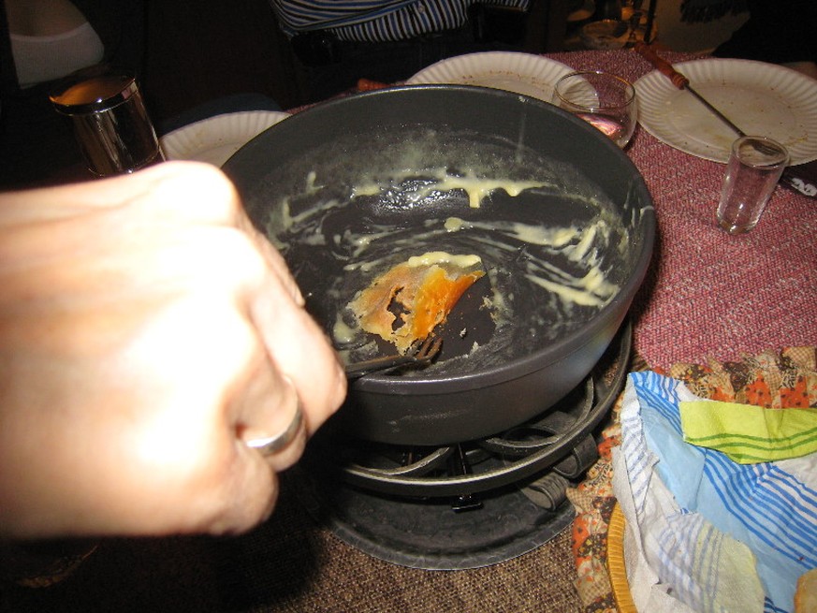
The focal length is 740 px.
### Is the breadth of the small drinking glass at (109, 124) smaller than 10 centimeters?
Yes

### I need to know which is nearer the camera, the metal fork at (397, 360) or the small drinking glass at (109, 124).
The metal fork

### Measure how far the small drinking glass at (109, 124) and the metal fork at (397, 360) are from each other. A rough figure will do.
Roughly 0.27 meters

